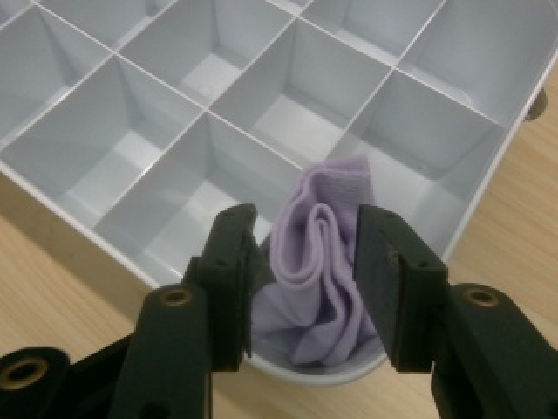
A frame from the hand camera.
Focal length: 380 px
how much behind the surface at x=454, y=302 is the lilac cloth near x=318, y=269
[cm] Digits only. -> 6.9
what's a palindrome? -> It's a word or phrase that reads the same forwards and backwards.
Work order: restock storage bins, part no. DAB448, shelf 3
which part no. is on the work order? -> DAB448
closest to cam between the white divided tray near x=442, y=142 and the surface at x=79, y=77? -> white divided tray near x=442, y=142
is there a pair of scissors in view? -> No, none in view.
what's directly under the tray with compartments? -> A light wood-look surface.
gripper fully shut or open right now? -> Open, at least partly.
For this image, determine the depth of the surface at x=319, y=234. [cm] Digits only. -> 14.3
